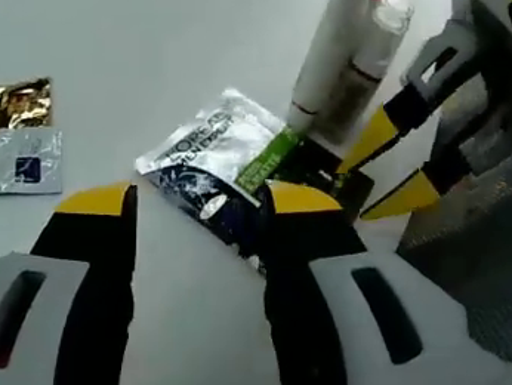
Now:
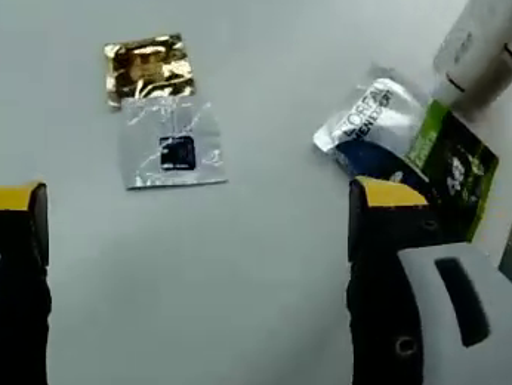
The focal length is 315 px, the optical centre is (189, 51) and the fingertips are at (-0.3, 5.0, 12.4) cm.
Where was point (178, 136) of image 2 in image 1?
[29, 157]
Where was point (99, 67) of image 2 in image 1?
out of view
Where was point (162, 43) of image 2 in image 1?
[33, 86]
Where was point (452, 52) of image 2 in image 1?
[298, 76]
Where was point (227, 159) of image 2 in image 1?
[63, 175]
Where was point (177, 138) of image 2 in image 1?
[28, 159]
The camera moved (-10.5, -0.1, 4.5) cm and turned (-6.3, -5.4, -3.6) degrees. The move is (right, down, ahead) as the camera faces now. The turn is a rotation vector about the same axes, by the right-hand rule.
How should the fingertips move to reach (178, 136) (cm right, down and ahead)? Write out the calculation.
Match in image 1: (29, 157)
Lens distortion: too large to triangulate
Depth by eye ≈ 19.5 cm
Right of the camera = (x - centre x) * depth / focal length = (178 - 189) * 19.5 / 315 = -0.7 cm
Down from the camera = (y - centre y) * depth / focal length = (136 - 51) * 19.5 / 315 = 5.3 cm
From the fingertips = (right, down, depth) - fingertips = (-0.7, 5.3, 19.5) - (-0.3, 5.0, 12.4) = (-0.4, 0.3, 7.1) cm
Between the fingers? no
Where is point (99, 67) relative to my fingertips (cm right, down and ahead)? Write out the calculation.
Match in image 1: out of view, so can't triangulate
Depth by eye ≈ 23.4 cm
Right of the camera ≈ -6.9 cm
Down from the camera ≈ 1.2 cm
From the fingertips = (right, down, depth) - fingertips = (-6.9, 1.2, 23.4) - (-0.3, 5.0, 12.4) = (-6.6, -3.8, 11.0) cm
Between the fingers? no
